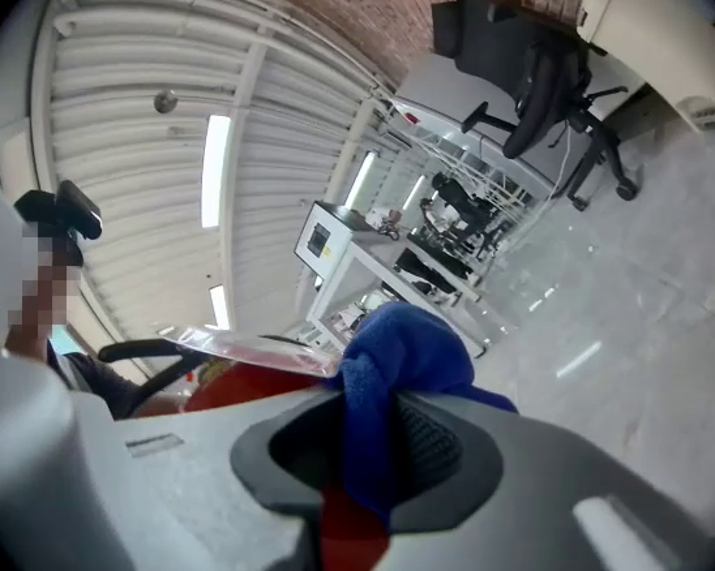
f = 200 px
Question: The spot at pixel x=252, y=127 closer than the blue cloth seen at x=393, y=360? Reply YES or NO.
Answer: NO

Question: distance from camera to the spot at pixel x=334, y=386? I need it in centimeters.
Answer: about 9.5 centimeters

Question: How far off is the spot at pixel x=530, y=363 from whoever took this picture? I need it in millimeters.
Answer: about 394 millimeters

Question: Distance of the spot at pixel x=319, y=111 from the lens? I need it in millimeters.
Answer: about 2221 millimeters

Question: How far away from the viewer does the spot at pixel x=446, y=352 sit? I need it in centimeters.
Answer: about 10.4 centimeters

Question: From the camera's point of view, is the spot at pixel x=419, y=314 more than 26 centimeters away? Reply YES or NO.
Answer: NO

